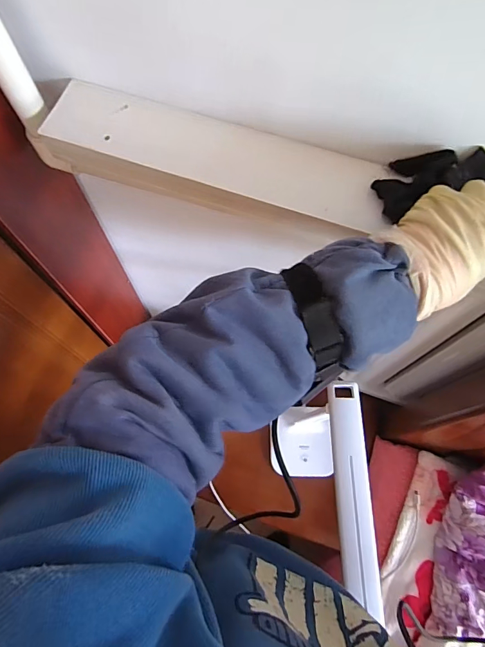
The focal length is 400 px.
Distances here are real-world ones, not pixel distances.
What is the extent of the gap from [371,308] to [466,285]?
3.76 inches

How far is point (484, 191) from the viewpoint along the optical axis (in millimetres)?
317

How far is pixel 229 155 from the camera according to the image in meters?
0.42

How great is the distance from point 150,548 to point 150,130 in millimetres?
394

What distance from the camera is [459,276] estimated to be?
0.975ft

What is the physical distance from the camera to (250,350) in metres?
0.26

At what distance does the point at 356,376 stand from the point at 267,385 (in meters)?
0.64

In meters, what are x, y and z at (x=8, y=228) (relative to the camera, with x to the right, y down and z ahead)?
(-0.304, -0.123, 0.519)

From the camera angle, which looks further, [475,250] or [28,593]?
[475,250]

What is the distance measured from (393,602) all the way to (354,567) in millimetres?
370

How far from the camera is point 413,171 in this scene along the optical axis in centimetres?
39.4

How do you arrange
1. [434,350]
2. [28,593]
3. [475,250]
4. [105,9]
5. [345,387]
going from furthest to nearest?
1. [434,350]
2. [345,387]
3. [105,9]
4. [475,250]
5. [28,593]

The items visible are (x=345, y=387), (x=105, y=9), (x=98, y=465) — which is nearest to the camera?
(x=98, y=465)

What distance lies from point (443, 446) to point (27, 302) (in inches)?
30.48

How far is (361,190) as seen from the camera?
1.287 ft

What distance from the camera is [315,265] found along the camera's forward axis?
0.28 meters

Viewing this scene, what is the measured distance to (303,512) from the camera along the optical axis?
2.714 ft

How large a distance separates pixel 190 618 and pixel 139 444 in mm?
91

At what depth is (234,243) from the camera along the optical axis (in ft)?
2.48

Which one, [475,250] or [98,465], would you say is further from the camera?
[475,250]

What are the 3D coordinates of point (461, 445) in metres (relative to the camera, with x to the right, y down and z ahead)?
(0.396, 0.221, 0.715)

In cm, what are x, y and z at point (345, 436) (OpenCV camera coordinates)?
(13.8, 15.1, 52.8)

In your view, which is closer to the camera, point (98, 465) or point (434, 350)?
point (98, 465)
